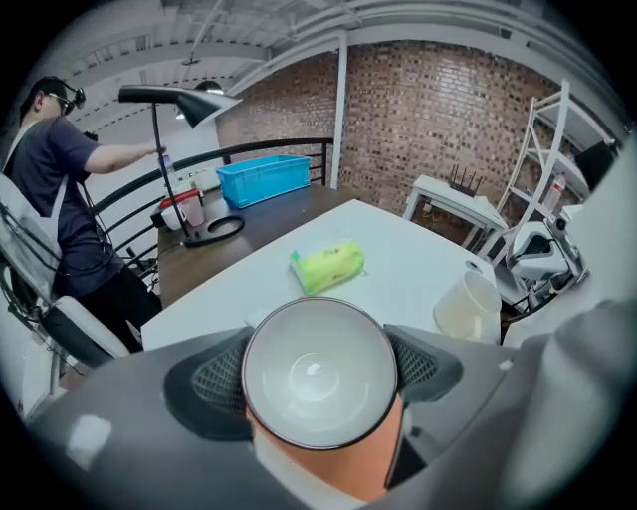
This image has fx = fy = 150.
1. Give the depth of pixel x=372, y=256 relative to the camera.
36.5 centimeters
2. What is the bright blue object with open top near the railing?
It is a blue plastic bin.
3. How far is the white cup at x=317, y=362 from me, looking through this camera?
8.2 centimeters
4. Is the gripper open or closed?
The gripper is partly open, with its fingers held apart around a bowl-like cup.
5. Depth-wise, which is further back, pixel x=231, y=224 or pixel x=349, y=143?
pixel x=349, y=143
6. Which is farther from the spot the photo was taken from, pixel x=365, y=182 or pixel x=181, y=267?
pixel x=365, y=182
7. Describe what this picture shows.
A gripper holds a round, white-lined cup over a white table with a bright green packet on it, while a person wearing a headset stands to the left in a room with a brick wall.
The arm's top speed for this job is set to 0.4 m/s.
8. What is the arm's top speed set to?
0.4 m/s
